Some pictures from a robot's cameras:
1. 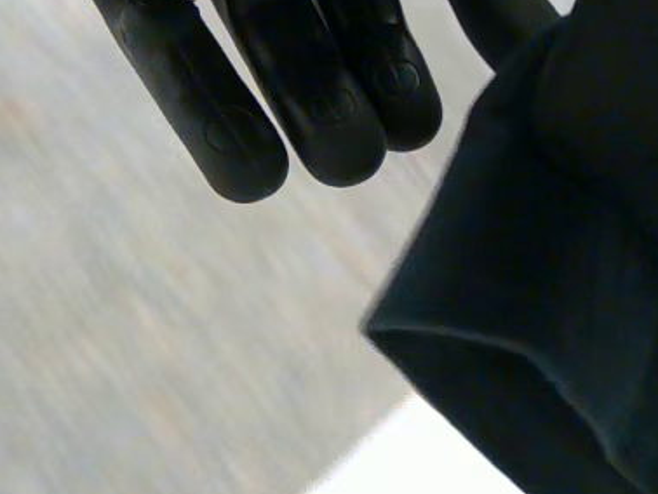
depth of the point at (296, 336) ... 24.1 in
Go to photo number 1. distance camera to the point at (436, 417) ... 23.7 in
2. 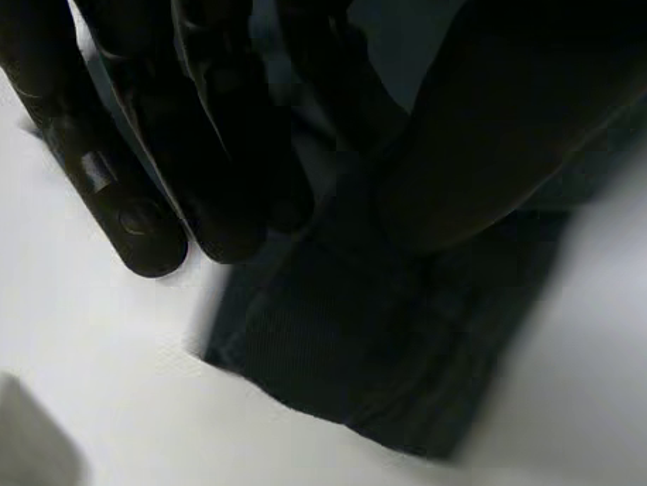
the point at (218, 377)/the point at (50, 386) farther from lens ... the point at (50, 386)
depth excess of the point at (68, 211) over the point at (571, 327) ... 9.1 in
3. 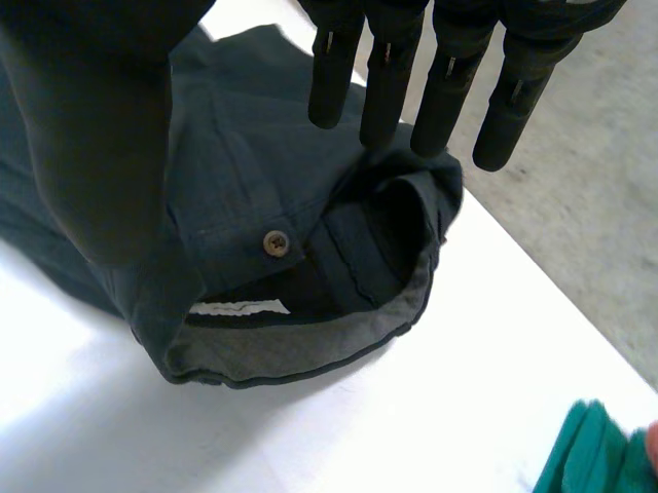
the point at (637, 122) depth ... 20.0 in
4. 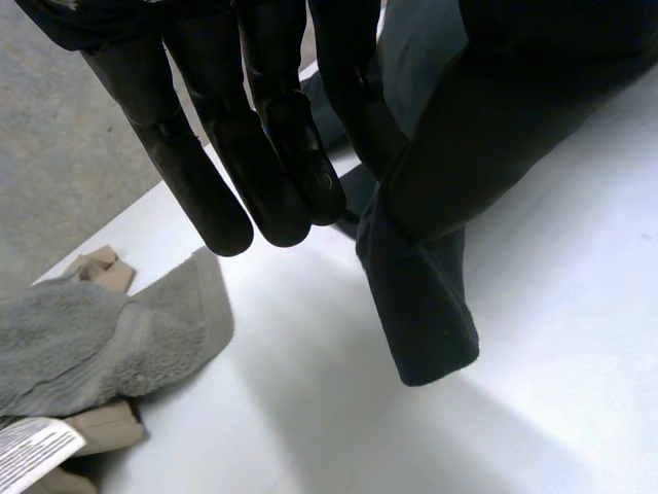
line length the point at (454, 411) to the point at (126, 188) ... 23.3 in
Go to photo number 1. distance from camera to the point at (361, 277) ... 24.5 in
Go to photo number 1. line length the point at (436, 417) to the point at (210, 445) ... 7.6 in
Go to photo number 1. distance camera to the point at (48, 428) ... 22.5 in
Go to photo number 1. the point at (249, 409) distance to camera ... 24.1 in
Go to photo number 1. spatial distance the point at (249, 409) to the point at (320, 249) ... 5.9 in
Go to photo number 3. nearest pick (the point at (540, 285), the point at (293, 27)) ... the point at (540, 285)
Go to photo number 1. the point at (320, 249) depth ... 24.0 in
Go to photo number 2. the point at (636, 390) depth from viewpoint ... 7.4 in
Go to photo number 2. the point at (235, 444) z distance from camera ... 10.5 in
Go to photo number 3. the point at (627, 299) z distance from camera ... 21.9 in
